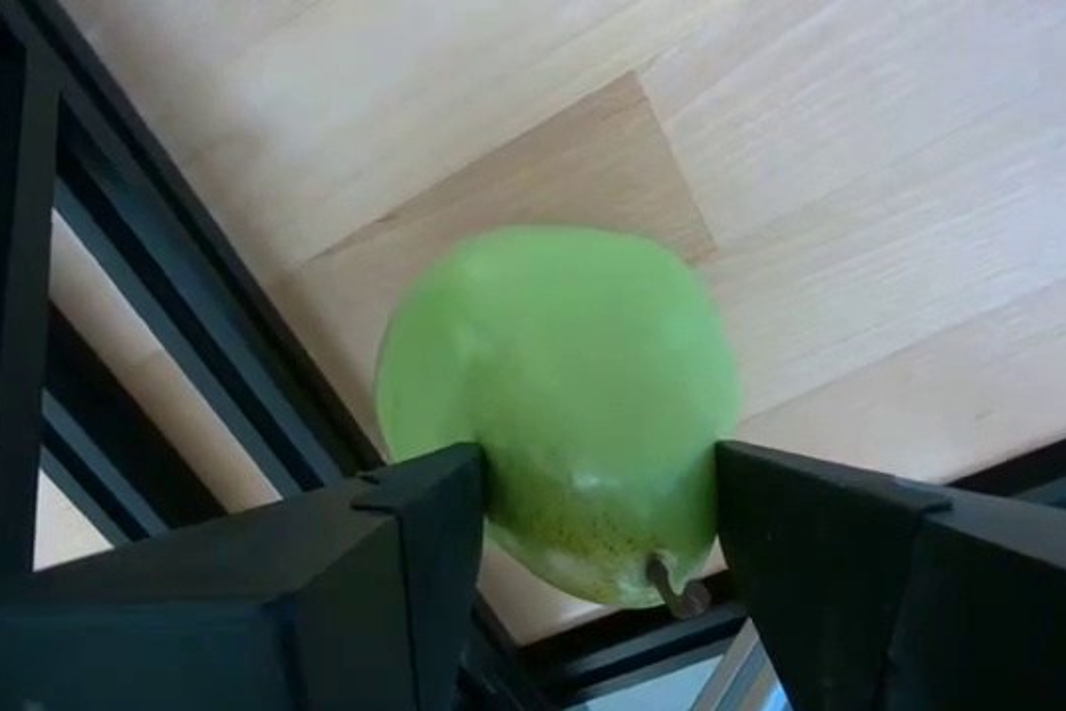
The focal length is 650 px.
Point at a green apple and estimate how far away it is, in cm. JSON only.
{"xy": [550, 398], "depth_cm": 10.6}
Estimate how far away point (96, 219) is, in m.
0.154
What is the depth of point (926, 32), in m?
0.148
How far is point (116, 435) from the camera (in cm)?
18.1
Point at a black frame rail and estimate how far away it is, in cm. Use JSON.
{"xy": [133, 296], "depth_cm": 16.2}
